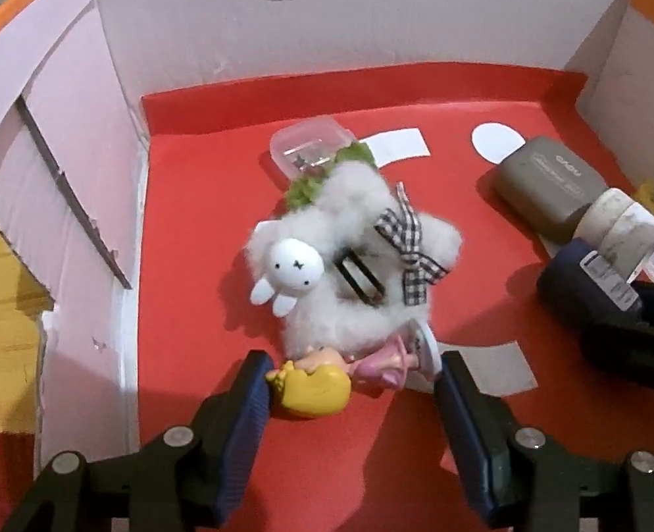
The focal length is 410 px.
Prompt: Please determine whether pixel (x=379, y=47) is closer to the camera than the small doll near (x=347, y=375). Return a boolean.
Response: False

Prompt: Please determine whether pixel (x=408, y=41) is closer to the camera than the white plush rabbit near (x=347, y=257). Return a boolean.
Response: False

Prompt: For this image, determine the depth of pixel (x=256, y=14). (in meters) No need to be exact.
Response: 0.15 meters

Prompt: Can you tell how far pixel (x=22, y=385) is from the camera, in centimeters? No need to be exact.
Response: 13 centimeters

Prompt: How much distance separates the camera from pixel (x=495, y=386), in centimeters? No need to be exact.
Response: 12 centimeters

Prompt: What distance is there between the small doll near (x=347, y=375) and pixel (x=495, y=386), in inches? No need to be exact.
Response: 2 inches

